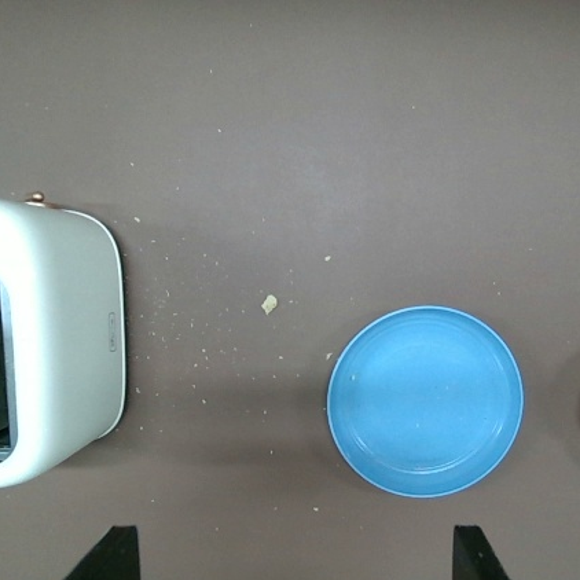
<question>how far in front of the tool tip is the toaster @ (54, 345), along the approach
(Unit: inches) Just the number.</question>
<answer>9.6</answer>
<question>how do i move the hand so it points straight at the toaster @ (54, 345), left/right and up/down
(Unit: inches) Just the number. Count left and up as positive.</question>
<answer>(7.9, 1.3)</answer>
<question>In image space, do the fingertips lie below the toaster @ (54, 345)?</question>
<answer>yes</answer>
